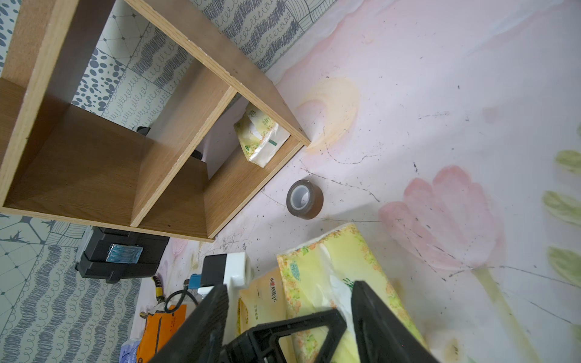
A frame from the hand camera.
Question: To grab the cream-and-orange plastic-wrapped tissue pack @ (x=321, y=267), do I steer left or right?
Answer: Right

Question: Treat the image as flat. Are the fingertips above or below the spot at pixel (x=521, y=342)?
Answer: Above

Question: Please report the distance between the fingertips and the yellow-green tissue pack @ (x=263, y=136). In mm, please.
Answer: 306 millimeters

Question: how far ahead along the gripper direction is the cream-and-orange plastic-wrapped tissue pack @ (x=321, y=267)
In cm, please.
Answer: 8.5 centimeters

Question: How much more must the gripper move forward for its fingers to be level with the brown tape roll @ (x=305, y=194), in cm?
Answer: 21.4 centimeters

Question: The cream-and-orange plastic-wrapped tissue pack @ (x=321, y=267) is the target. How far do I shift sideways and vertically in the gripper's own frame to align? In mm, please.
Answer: Right: 34 millimeters, down: 81 millimeters

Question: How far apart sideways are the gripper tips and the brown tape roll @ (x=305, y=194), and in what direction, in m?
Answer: Right: 0.026 meters

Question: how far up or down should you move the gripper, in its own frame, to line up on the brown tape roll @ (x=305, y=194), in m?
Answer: Down: 0.078 meters

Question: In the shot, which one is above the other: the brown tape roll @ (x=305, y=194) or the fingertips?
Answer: The brown tape roll @ (x=305, y=194)

